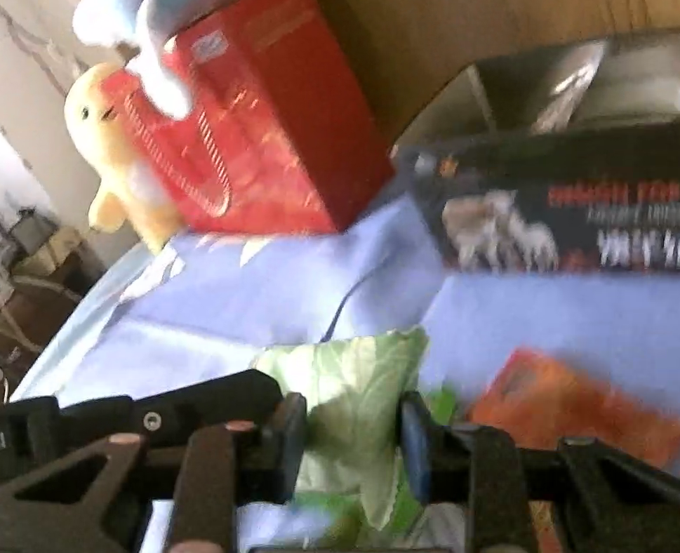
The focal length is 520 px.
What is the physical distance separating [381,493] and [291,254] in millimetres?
292

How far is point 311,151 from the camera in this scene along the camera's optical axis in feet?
1.278

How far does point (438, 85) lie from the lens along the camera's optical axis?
16.53 inches

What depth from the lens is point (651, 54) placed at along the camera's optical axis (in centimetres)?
25.3

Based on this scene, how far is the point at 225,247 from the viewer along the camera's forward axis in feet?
1.539

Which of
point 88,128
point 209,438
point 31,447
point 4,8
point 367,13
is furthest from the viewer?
point 4,8

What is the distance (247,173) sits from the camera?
0.426m

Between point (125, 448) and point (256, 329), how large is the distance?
0.272m

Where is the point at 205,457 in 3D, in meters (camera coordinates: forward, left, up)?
(0.082, 0.023, -0.030)

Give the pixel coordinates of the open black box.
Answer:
(617,196)

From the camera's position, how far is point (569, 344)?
0.221 meters

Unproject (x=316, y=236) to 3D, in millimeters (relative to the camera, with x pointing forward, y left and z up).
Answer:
(420, 19, 33)

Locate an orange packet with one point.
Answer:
(575, 406)

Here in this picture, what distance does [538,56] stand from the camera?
304 mm

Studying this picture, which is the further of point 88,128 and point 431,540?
point 88,128

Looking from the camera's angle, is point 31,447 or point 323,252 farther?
point 323,252

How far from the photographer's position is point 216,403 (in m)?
0.146

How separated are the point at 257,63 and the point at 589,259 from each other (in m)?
0.254

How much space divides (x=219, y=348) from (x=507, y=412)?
220mm
